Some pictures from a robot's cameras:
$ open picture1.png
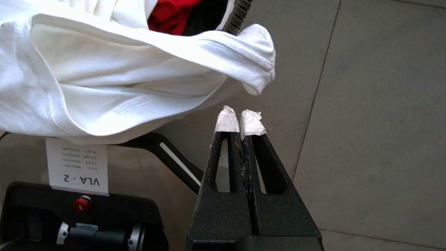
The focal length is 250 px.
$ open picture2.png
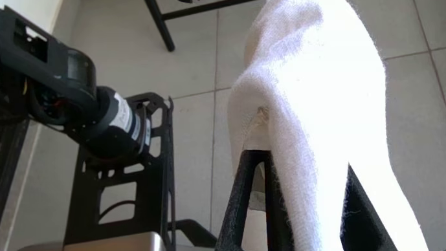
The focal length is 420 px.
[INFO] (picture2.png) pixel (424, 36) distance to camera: 1.131 meters.
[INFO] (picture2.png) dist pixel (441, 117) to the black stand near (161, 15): 0.866 meters.
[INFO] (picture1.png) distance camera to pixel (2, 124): 0.249 meters.
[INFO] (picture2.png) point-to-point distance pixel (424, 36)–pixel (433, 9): 0.100 meters.
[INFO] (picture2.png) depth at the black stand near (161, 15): 1.340 meters.
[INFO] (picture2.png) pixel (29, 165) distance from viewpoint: 1.397 meters.
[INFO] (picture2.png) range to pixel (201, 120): 1.246 meters.
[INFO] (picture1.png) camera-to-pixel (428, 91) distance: 0.604 meters.
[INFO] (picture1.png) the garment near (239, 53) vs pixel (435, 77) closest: The garment near (239, 53).
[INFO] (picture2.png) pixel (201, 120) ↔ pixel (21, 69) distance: 0.829 meters.
